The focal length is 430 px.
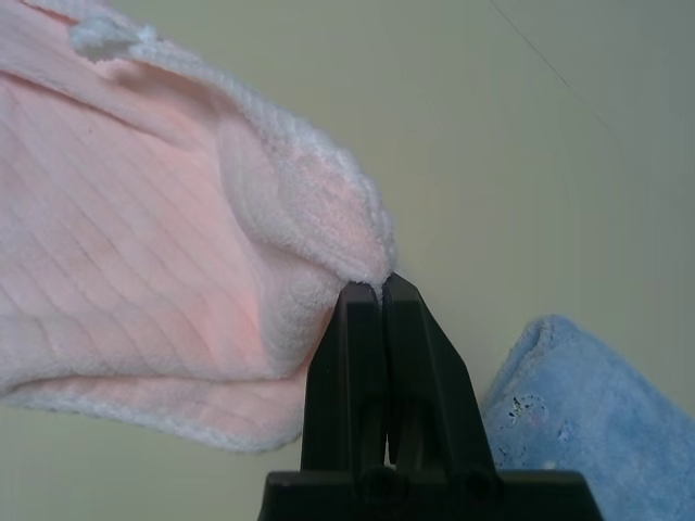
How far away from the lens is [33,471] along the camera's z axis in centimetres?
17.7

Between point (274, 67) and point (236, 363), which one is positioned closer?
point (236, 363)

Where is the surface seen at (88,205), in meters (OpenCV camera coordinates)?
(-0.107, -0.023, 0.179)

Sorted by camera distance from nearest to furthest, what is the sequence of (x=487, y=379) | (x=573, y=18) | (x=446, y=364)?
(x=446, y=364) → (x=487, y=379) → (x=573, y=18)

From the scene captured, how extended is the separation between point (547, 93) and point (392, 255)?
0.811 ft

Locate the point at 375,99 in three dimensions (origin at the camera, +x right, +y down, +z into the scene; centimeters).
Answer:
(2.1, -10.0, 26.4)

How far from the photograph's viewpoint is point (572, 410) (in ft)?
0.66

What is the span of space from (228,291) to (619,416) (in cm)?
19.8

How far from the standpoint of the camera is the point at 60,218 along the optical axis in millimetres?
177

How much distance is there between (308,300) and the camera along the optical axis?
0.442ft

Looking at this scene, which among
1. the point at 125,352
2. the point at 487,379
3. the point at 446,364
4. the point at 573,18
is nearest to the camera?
the point at 446,364

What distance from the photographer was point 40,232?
0.18 metres

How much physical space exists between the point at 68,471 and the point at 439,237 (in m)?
0.21

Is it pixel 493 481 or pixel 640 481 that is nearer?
pixel 493 481

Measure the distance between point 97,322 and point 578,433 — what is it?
0.706 ft

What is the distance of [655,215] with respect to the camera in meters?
0.29

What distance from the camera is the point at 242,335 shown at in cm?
17.2

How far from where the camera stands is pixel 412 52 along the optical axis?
0.28 metres

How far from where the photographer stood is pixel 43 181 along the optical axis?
0.18 metres

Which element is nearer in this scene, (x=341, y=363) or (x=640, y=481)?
(x=341, y=363)

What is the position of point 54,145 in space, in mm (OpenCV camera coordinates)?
(-126, -50, 185)

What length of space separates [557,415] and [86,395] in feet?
0.68

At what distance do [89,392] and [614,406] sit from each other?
9.49 inches
